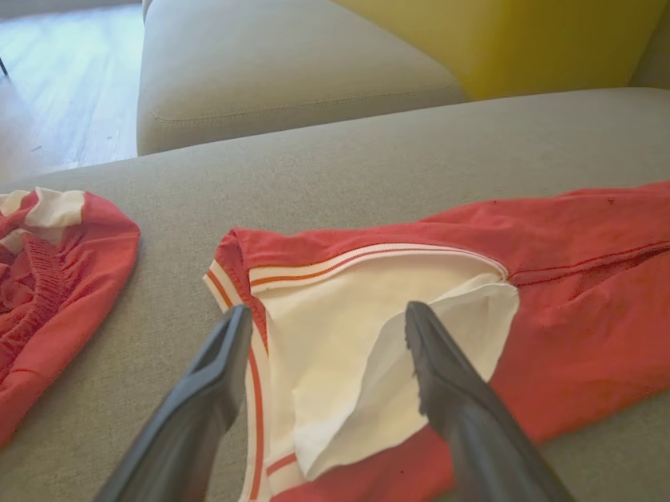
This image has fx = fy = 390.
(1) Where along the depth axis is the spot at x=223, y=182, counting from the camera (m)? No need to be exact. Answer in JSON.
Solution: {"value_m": 0.35}
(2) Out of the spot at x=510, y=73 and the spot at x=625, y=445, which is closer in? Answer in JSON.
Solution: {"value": "spot at x=625, y=445"}
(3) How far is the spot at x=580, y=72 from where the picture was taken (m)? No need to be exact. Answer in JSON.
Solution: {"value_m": 0.71}
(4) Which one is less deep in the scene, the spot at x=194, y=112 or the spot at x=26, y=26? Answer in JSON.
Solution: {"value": "spot at x=194, y=112"}
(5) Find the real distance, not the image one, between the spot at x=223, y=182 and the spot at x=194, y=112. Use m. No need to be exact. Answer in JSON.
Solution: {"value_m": 0.31}
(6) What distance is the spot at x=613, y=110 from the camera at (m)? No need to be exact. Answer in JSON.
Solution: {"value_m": 0.50}
